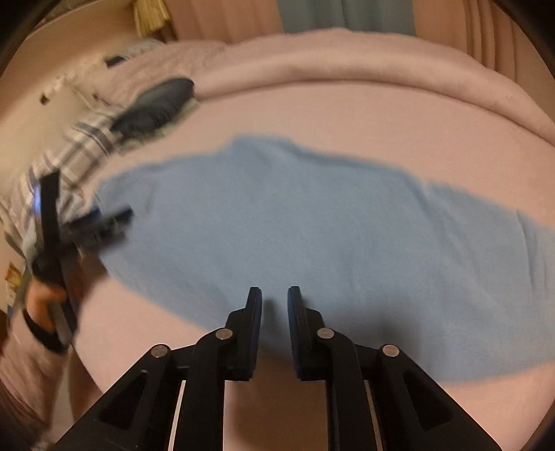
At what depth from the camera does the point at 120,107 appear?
1.676 ft

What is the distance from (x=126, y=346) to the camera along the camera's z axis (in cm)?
15.1

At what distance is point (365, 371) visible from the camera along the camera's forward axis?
2.60 inches

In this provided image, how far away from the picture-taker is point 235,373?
0.066 m

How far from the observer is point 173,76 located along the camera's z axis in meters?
0.578

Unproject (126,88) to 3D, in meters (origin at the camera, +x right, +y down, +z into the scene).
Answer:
(-0.572, -0.573, 0.506)

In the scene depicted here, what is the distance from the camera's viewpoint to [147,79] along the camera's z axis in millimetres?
535

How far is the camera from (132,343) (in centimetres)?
15.2

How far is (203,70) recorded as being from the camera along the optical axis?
0.619 metres

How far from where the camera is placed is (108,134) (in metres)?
0.446
